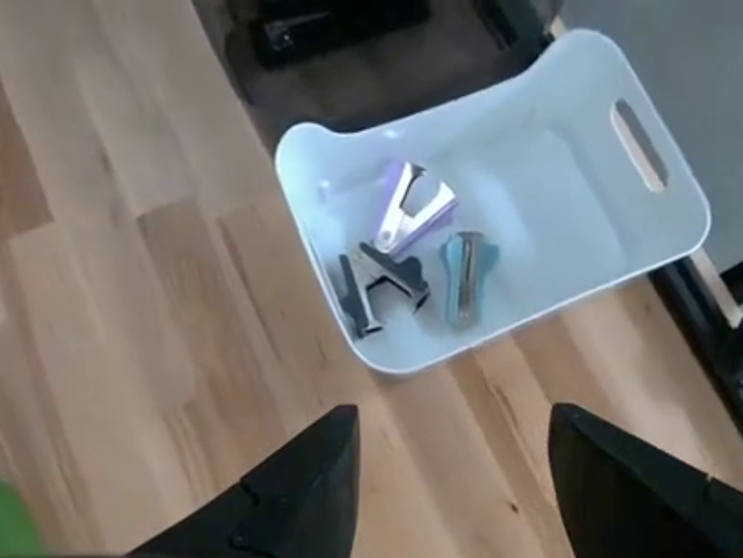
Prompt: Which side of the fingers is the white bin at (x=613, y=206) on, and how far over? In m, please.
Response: 0.118 meters right

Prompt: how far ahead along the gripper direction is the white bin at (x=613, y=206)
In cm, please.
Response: approx. 27.4 centimeters

